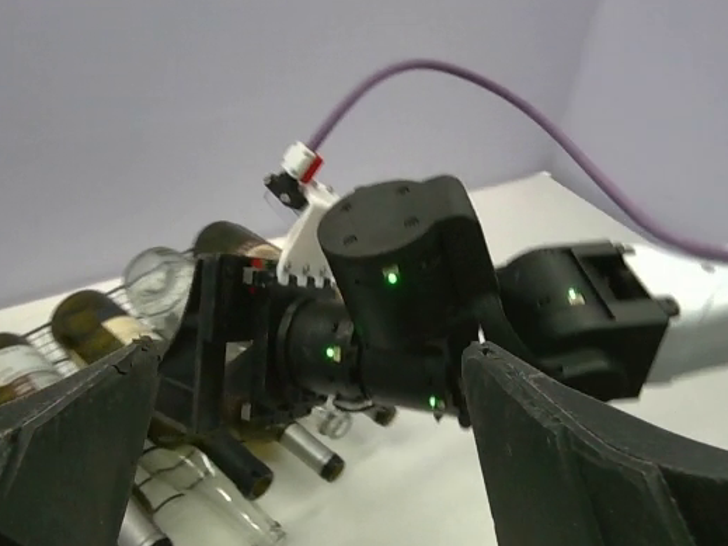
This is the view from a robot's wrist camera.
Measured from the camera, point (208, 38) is 722 mm away.
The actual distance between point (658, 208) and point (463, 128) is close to 376 mm.
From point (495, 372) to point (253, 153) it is 782 mm.
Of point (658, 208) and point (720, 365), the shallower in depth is point (720, 365).
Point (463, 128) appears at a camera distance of 1026 mm.
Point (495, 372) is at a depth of 123 mm.
